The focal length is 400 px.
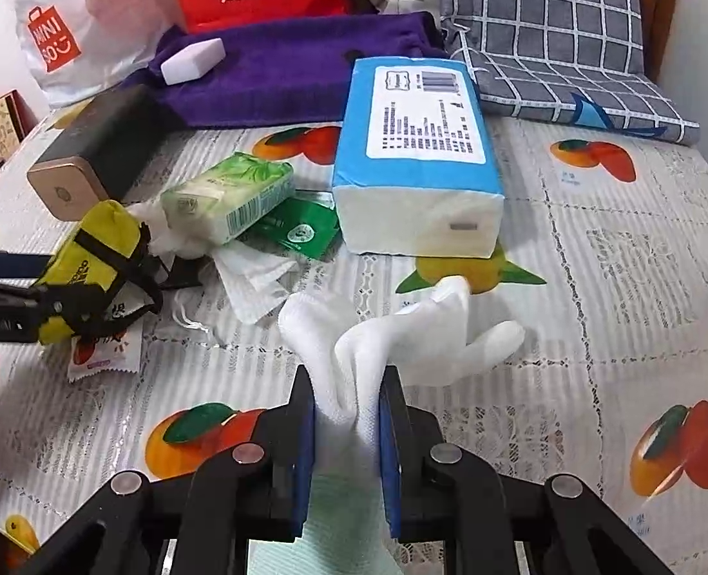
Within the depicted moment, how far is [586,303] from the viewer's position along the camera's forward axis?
203 millimetres

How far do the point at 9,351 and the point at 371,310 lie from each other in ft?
0.88

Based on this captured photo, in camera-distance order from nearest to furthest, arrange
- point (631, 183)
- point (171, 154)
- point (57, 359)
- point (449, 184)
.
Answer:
point (449, 184) < point (57, 359) < point (631, 183) < point (171, 154)

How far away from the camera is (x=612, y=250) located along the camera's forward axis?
22.3cm

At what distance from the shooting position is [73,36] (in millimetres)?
344

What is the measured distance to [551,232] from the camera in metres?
0.23

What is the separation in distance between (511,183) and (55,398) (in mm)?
342

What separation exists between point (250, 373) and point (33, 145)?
51.2cm

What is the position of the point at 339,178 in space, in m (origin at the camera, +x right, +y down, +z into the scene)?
(-0.007, -0.055, 0.195)

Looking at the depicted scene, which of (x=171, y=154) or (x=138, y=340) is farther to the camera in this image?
(x=171, y=154)

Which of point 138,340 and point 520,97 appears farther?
point 520,97

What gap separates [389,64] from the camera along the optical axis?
0.26 metres

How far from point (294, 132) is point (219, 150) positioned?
0.219 feet

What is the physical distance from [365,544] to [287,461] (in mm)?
49

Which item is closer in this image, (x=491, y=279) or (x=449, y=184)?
(x=449, y=184)

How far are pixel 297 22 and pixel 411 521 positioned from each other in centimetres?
52.3

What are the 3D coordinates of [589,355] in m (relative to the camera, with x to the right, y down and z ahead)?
(0.126, 0.037, 0.185)

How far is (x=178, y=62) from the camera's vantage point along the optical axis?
1.217ft

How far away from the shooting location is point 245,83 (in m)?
0.38

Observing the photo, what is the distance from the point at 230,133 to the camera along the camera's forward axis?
329 millimetres

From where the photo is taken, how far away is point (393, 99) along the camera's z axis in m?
0.23

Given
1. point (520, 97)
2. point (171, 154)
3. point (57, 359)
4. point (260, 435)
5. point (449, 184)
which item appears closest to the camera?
point (260, 435)

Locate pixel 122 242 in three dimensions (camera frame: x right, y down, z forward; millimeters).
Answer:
(-152, -29, 228)
